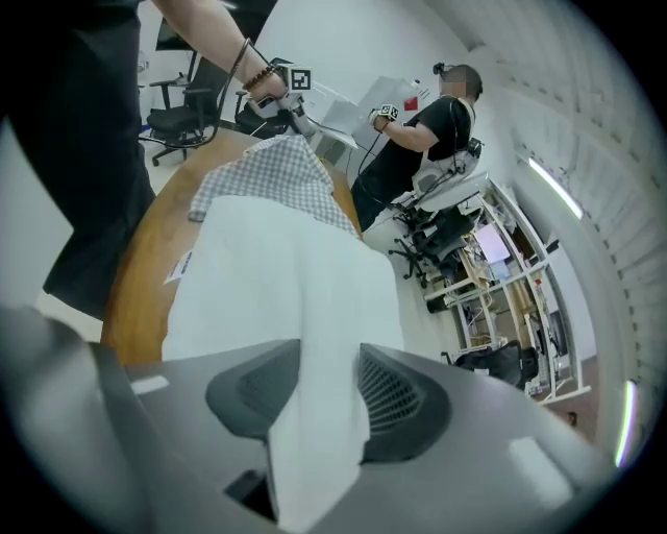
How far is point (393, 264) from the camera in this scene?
194.2cm

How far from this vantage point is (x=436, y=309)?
6.077 ft

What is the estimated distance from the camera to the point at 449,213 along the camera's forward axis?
4.673ft

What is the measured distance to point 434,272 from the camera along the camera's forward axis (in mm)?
2176

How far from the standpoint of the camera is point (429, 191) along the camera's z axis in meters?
0.753

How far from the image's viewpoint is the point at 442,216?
150.0 cm
